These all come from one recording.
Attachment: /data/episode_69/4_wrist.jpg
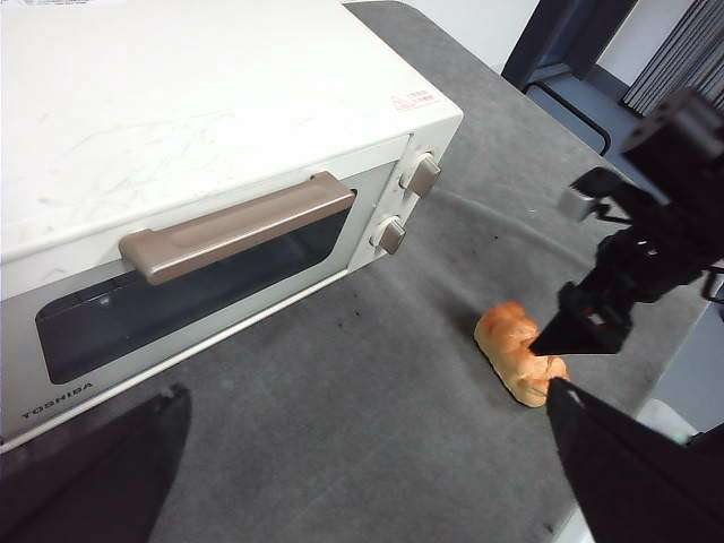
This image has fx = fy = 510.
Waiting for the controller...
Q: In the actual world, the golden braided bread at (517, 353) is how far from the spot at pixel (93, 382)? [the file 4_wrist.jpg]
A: 35.8 cm.
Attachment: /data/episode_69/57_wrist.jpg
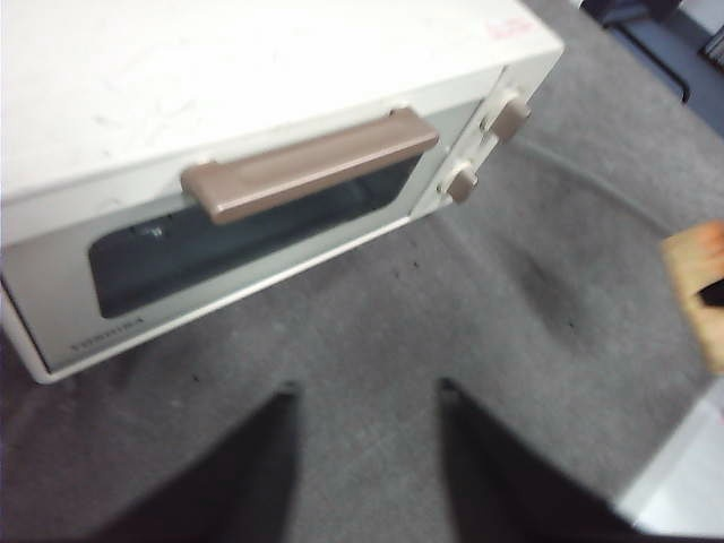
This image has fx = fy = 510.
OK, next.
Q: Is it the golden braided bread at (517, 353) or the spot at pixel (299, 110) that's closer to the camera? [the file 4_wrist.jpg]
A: The spot at pixel (299, 110).
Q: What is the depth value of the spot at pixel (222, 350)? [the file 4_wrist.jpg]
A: 43.8 cm.
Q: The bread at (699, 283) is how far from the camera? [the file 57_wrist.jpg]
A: 34.5 cm.
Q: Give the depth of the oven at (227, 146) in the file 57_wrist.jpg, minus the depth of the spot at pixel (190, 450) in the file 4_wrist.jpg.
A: -16.1 cm.
